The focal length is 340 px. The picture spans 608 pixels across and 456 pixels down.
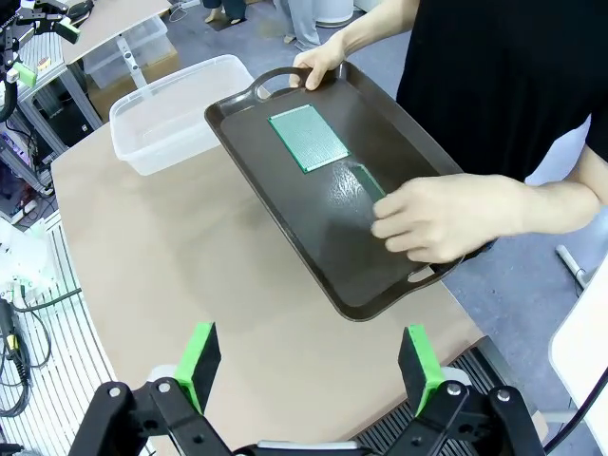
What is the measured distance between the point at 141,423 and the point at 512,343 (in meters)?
1.72

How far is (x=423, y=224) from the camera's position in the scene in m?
0.34

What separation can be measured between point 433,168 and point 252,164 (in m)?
0.30

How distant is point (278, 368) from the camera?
1.754 feet

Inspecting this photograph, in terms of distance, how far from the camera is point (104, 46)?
1.52 meters

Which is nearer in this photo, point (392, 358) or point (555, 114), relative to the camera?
point (555, 114)

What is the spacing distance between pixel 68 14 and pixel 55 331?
5.940 feet

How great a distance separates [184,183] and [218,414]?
18.11 inches

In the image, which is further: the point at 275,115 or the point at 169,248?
the point at 169,248

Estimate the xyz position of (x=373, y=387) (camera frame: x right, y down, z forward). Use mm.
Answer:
(115, 244, 518)

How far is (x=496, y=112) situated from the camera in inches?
17.52

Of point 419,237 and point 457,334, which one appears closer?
point 419,237

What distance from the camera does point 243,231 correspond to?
638mm

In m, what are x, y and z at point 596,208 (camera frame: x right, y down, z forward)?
(0.430, -0.045, 0.368)

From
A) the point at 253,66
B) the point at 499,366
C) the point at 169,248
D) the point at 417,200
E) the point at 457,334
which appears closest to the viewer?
the point at 417,200

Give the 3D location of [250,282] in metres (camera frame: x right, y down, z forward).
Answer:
(-0.096, 0.078, 0.596)

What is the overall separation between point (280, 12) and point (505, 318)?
245.4 centimetres

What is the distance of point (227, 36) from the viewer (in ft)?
7.56

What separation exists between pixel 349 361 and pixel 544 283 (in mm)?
1523

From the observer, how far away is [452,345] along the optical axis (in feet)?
1.78

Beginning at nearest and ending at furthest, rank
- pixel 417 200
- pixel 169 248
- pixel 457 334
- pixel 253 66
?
pixel 417 200 → pixel 457 334 → pixel 169 248 → pixel 253 66

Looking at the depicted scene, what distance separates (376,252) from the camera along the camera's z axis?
0.46 m

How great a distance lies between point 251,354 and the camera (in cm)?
54.4
